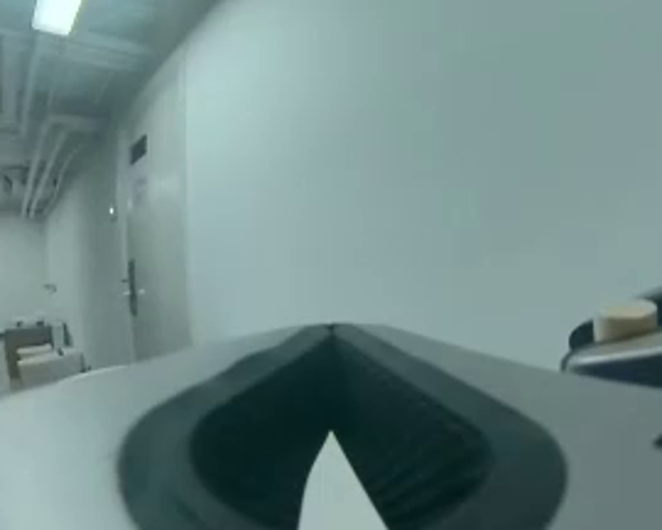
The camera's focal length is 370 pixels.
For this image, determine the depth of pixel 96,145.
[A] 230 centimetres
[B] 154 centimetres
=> [A]
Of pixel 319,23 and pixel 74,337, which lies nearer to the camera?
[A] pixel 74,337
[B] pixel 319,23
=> [B]
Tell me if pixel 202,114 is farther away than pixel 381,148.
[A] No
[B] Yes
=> [B]
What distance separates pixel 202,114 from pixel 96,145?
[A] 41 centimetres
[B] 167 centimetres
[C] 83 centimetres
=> [B]
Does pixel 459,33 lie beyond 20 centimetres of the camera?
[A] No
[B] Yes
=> [B]
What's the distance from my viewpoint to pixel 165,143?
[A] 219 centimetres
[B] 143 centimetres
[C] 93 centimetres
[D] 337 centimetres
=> [B]
